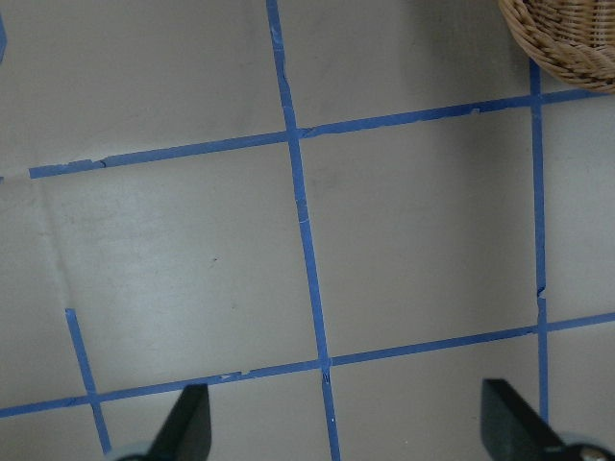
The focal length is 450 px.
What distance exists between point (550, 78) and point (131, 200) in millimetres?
414

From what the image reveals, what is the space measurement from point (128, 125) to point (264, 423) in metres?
0.34

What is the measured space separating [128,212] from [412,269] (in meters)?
0.28

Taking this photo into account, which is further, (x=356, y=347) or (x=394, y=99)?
(x=356, y=347)

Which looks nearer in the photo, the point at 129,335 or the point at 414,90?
the point at 414,90

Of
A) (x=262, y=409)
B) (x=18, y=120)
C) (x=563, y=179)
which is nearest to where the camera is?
(x=18, y=120)

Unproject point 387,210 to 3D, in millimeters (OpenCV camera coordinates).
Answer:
(77, -19, 440)

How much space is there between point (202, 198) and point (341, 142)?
0.14m

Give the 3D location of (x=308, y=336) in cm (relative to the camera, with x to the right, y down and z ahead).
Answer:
(-0.1, 11.0, 46.4)

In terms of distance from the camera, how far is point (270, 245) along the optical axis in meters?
0.44

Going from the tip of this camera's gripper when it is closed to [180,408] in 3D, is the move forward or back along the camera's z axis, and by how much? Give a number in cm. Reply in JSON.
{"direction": "back", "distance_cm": 3.3}

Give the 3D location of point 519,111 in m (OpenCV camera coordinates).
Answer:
(0.200, -0.113, 0.426)

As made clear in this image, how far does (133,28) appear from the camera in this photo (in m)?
0.40

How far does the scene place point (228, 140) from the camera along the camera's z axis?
0.42m

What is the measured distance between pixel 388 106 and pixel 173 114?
0.20m

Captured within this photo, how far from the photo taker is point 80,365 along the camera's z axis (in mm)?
458

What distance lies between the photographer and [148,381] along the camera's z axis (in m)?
0.47

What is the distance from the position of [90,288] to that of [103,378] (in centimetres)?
9.9

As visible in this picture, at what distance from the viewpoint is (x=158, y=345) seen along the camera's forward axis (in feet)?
1.50

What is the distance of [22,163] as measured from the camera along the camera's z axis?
1.358ft

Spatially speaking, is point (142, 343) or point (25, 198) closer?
point (25, 198)

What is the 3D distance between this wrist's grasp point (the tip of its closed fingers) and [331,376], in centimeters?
33.0

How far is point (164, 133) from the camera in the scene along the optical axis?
414 millimetres

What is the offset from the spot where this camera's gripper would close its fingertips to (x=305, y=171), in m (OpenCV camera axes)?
(-0.016, -0.114, 0.268)

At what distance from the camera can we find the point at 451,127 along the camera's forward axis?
0.43 metres

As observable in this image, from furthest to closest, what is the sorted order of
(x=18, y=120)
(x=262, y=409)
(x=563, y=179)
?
1. (x=262, y=409)
2. (x=563, y=179)
3. (x=18, y=120)

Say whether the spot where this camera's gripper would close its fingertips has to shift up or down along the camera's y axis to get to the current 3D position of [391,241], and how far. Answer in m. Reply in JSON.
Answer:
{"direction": "up", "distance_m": 0.047}
